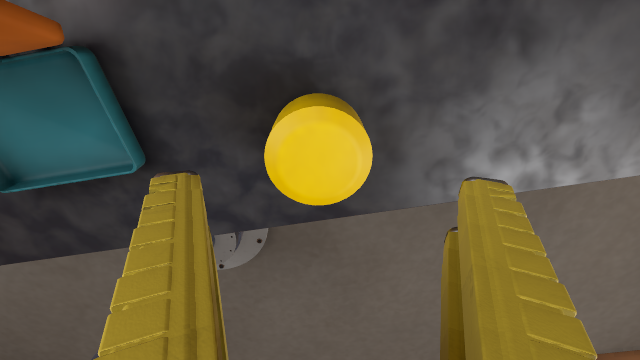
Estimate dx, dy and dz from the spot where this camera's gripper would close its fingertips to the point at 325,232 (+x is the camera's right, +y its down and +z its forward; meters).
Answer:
(0.020, 0.226, 1.162)

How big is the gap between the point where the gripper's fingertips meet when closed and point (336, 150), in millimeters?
103

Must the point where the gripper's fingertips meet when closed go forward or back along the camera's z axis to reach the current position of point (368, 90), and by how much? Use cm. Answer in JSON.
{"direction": "forward", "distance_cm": 13.2}

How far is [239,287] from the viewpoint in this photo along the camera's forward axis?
58.00 inches

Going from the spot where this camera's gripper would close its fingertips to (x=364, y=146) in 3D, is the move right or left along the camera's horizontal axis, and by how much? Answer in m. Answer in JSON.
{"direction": "right", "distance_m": 0.033}

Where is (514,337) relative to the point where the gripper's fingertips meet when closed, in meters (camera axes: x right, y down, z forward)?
(0.038, 0.020, -0.082)

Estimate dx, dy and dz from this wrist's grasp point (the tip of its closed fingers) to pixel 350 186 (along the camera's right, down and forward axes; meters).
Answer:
(0.022, -0.010, 0.113)

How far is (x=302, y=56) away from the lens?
26.3 centimetres

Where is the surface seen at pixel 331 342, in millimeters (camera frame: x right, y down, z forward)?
(69, 975, 1705)

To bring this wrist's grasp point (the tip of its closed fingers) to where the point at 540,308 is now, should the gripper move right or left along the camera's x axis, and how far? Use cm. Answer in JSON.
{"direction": "right", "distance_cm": 4.9}

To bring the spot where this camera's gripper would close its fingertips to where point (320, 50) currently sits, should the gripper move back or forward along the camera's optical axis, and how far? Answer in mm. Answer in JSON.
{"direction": "forward", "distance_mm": 115}

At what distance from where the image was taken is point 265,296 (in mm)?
1508

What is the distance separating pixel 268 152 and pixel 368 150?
0.285ft

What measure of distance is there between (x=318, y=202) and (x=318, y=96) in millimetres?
99

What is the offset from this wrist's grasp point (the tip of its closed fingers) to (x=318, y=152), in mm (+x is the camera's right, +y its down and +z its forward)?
(-7, -39, 94)

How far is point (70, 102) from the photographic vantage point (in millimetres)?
277

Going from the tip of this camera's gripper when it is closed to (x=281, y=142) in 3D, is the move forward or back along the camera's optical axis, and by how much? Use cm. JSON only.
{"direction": "forward", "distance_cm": 9.2}

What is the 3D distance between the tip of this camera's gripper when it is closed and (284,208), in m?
0.203

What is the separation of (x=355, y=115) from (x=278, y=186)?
0.095m

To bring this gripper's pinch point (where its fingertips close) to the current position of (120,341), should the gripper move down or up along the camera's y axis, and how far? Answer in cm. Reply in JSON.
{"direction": "down", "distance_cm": 1.8}
